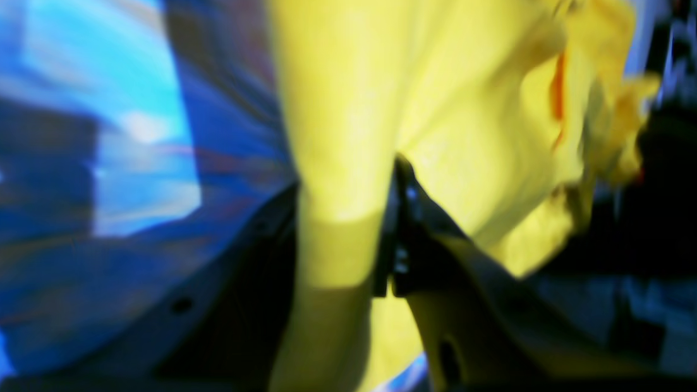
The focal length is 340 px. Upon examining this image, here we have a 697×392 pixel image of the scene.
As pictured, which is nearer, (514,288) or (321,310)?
(514,288)

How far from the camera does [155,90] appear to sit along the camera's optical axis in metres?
0.094

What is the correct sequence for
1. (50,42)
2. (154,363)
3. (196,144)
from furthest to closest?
(196,144), (50,42), (154,363)

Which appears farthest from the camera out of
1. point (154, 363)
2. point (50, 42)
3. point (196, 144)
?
point (196, 144)

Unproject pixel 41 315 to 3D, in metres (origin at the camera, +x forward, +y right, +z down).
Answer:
(0.087, -0.077, 0.030)

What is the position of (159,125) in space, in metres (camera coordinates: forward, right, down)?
(0.096, -0.052, -0.019)

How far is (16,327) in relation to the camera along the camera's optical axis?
8.5cm

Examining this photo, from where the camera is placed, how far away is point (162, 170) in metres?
0.099

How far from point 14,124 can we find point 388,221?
0.299 feet

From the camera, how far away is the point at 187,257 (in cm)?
10.8

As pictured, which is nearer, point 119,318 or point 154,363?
point 154,363

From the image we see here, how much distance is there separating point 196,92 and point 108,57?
0.022 meters

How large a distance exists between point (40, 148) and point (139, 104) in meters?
0.024

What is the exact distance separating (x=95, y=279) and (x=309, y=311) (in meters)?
0.058

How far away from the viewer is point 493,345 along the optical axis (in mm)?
60

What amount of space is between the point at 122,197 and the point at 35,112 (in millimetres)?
26

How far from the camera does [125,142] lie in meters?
0.092

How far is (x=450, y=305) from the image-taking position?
76 millimetres

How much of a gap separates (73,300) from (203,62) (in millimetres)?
73

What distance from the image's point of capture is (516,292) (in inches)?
2.59

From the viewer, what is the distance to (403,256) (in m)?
0.096

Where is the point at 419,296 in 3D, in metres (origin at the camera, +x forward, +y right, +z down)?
(0.092, 0.019, 0.027)
